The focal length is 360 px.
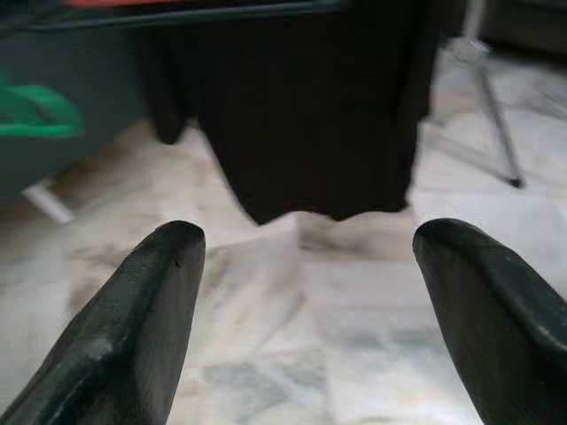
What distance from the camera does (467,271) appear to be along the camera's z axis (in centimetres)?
7.5

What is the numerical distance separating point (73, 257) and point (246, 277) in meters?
0.51

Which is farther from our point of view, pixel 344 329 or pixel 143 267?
pixel 344 329

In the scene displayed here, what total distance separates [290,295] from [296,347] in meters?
0.12

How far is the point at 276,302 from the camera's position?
81.7 cm

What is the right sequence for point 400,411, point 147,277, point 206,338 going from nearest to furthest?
point 147,277 → point 400,411 → point 206,338

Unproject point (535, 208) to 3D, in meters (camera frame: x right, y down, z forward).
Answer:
(0.595, -0.009, 0.860)

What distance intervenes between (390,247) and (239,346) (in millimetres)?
414

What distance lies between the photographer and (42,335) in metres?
0.84

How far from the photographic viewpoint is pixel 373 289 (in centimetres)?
80.0

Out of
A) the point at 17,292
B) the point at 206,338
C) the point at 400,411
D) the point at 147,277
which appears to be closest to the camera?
the point at 147,277

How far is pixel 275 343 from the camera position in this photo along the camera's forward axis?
0.76 meters

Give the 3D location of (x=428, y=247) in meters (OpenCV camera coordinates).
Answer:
(0.037, 0.009, 0.094)

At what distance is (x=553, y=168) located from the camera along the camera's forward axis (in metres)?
0.93

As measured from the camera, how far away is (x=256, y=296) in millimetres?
833

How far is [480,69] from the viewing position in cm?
77.6

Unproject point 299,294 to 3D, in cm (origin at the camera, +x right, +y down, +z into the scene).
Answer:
(2.5, 18.9, 82.0)

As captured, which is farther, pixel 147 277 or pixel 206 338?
pixel 206 338

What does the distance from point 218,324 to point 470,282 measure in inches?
31.36

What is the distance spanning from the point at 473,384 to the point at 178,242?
69 millimetres

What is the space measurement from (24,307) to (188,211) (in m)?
0.47

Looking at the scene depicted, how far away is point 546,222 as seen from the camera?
83.5cm

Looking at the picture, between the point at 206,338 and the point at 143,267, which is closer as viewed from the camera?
the point at 143,267
